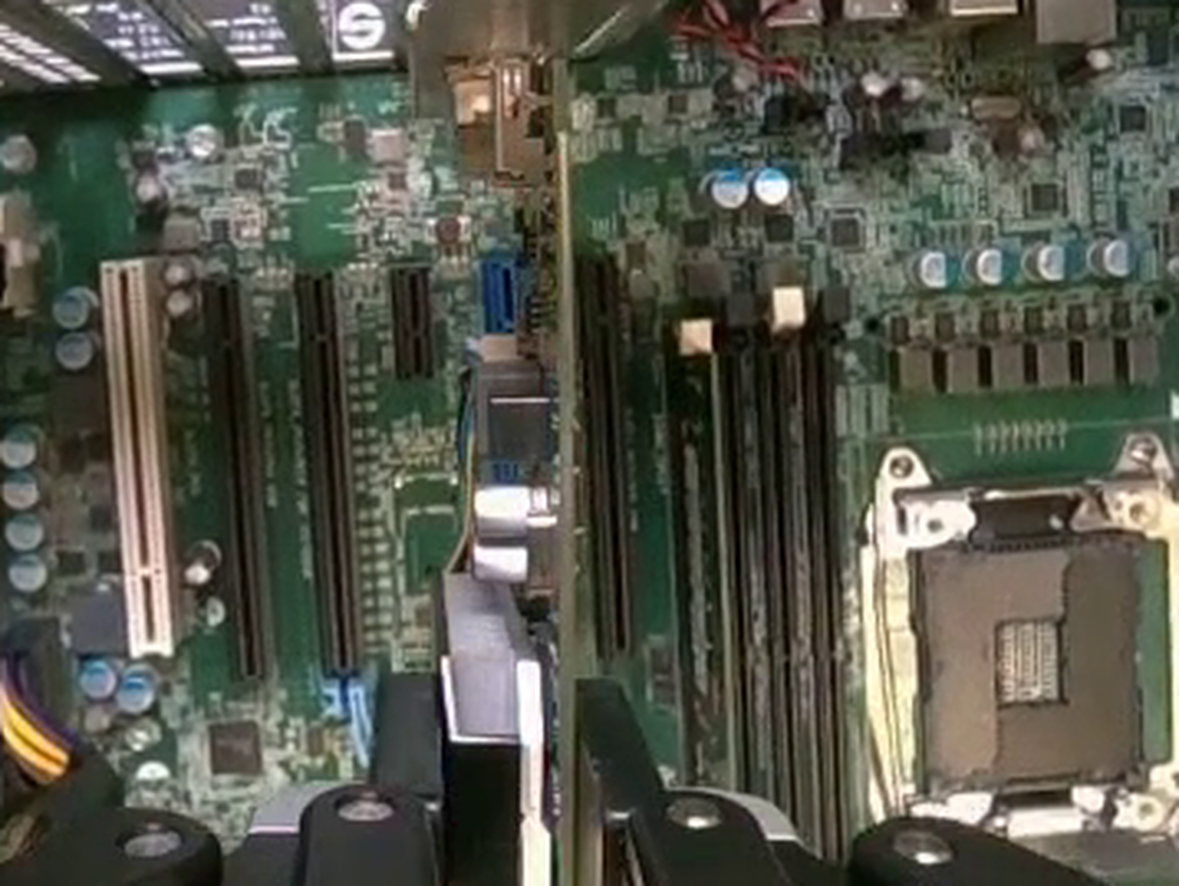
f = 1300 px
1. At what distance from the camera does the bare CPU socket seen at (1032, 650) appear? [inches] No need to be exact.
About 12 in from the camera.
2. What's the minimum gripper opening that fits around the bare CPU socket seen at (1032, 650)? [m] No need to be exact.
Roughly 0.05 m.
